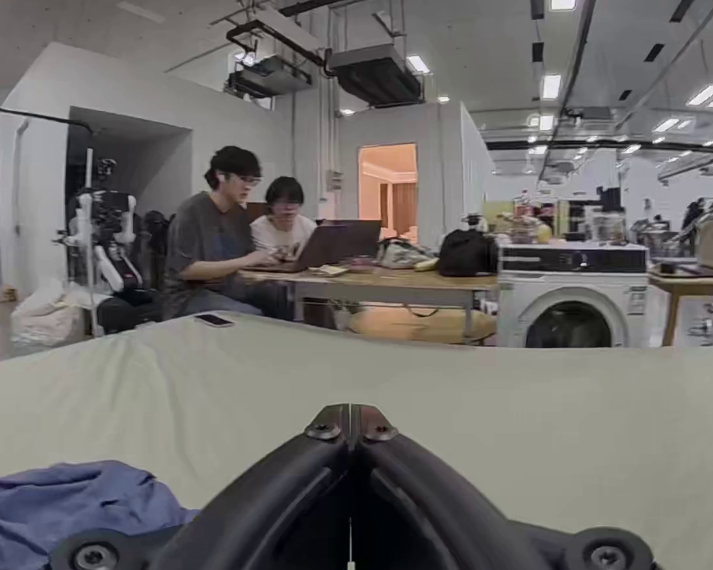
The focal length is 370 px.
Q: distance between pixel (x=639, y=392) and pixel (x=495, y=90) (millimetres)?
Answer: It comes to 8449 mm.
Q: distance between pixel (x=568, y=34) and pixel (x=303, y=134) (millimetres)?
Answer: It comes to 5785 mm.
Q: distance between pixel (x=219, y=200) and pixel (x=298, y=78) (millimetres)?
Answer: It comes to 4895 mm.
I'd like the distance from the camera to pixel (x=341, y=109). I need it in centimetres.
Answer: Close to 641.9 cm.
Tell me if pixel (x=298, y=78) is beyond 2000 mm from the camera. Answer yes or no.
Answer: yes
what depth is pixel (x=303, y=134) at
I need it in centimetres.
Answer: Pixel (x=303, y=134) sits about 612.8 cm away.
